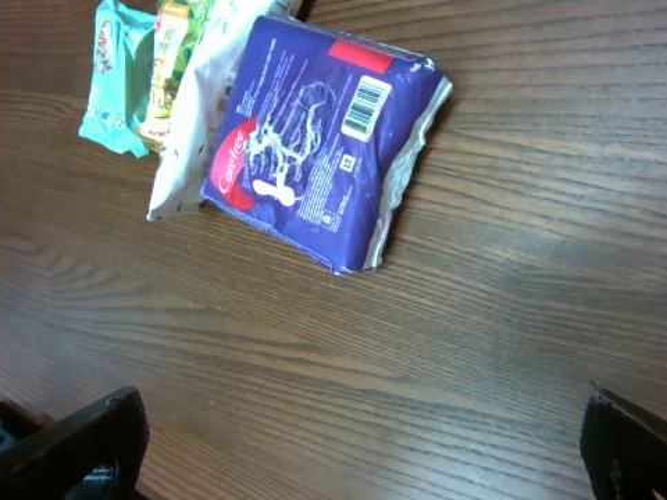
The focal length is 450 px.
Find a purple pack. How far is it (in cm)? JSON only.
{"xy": [339, 96], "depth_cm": 24.9}
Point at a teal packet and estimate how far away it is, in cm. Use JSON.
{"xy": [125, 25], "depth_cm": 35.7}
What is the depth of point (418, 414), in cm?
29.9
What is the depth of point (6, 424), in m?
0.50
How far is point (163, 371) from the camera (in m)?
0.41
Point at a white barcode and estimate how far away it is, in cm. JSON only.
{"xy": [373, 90], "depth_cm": 24.1}
